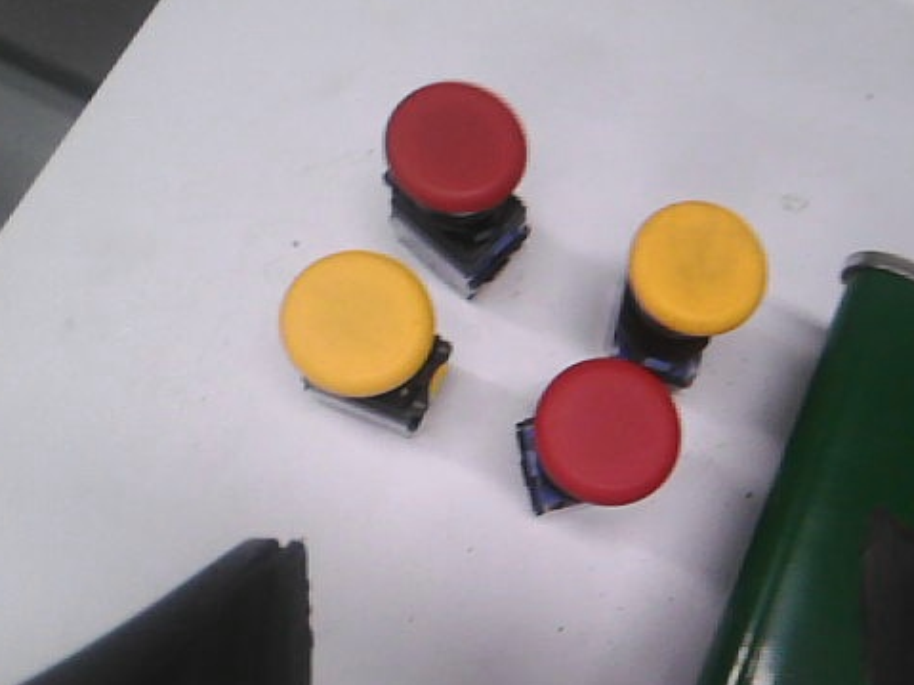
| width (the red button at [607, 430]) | 0.04 m |
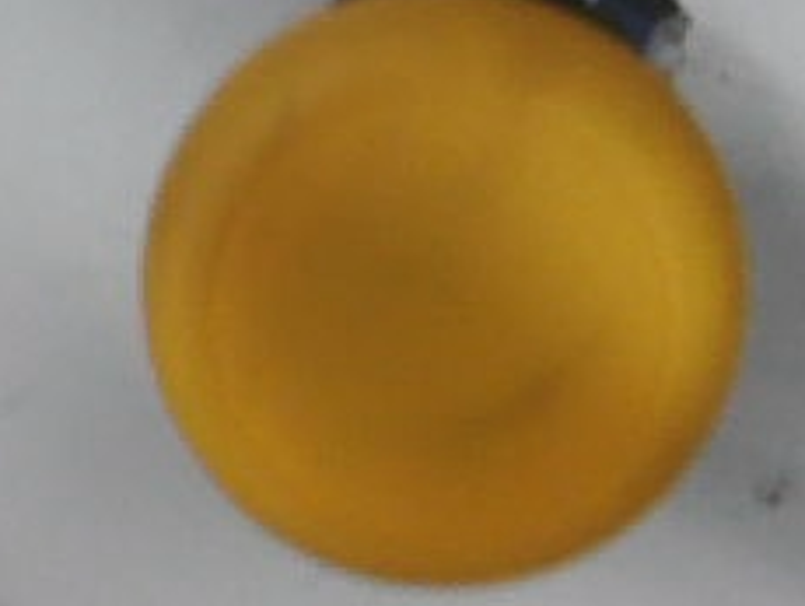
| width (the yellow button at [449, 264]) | 0.04 m |
